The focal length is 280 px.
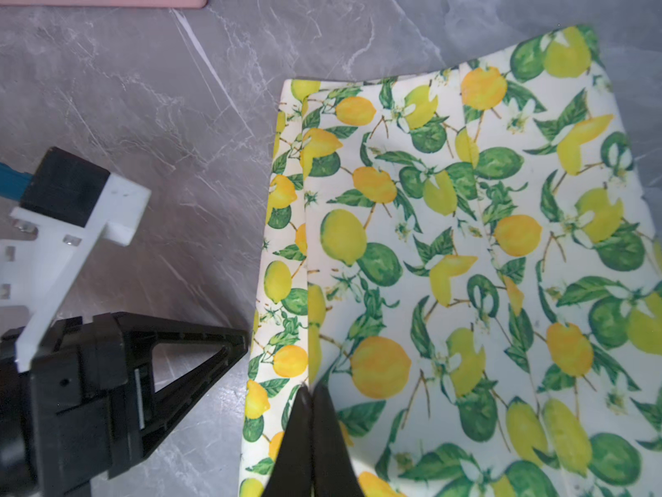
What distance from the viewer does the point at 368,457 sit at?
0.111 meters

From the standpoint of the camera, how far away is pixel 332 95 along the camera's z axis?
19.1 cm

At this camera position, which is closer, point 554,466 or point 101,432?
point 101,432

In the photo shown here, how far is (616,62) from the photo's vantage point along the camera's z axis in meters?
0.181

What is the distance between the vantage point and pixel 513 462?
0.133 meters

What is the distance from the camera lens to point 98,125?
0.226 m

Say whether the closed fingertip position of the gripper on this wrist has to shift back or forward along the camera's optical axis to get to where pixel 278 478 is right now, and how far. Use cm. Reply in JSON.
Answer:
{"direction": "back", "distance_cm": 3.5}

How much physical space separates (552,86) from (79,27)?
0.379m

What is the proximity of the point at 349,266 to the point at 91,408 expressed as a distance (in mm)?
117

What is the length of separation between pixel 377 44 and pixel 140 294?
0.253m

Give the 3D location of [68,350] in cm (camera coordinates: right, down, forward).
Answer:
(-10.0, 3.6, 10.0)

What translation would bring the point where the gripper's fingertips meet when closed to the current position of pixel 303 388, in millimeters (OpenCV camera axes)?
(-2, -5, -4)

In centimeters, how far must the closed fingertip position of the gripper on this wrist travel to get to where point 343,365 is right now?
2.5

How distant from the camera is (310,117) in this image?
0.605ft

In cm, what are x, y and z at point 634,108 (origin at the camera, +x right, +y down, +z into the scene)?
(18.1, -7.9, 17.9)

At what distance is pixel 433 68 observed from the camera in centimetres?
19.4

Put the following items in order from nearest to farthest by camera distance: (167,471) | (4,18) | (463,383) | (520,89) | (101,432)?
(101,432), (463,383), (520,89), (167,471), (4,18)

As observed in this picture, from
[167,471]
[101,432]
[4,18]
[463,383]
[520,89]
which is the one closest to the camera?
[101,432]

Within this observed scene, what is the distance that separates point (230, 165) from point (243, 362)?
13.8cm

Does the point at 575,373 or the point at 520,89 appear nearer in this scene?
the point at 575,373

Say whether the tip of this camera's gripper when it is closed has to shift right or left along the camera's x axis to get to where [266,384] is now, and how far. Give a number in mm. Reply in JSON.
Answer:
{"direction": "left", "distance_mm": 36}

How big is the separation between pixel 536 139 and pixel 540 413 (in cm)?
13.5

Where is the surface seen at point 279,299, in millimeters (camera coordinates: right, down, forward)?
(-36, 32, 187)

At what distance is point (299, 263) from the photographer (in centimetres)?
18.8

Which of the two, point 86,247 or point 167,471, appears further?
point 167,471

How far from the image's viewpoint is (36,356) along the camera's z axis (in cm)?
10.6

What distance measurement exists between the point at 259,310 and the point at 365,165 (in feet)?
0.369
